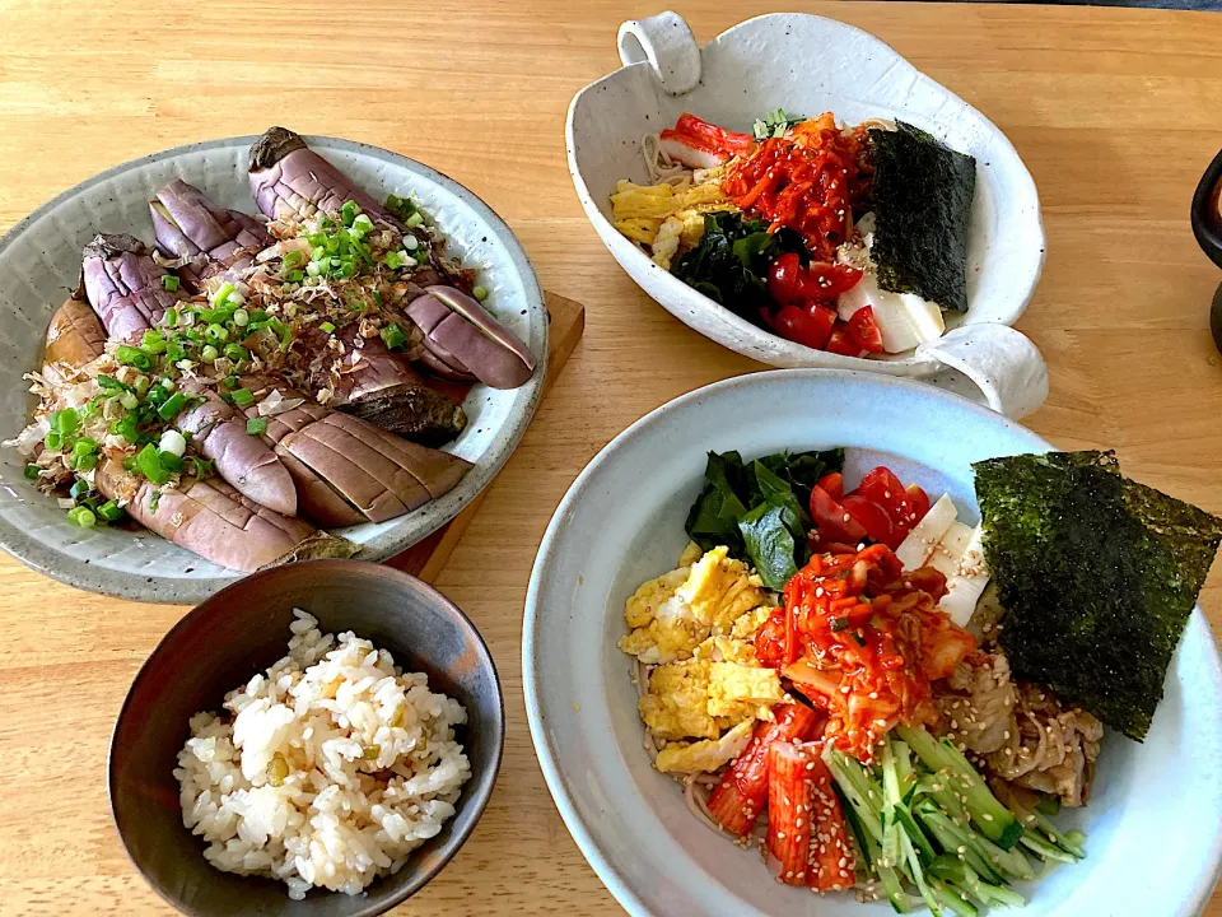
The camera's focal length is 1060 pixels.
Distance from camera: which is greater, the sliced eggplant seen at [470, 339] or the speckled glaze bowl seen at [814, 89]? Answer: The speckled glaze bowl
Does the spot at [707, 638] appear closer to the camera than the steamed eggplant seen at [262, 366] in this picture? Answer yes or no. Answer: Yes
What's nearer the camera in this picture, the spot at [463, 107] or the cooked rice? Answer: The cooked rice
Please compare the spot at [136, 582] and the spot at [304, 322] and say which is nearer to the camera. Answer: The spot at [136, 582]
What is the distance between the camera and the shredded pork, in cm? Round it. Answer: 31 centimetres
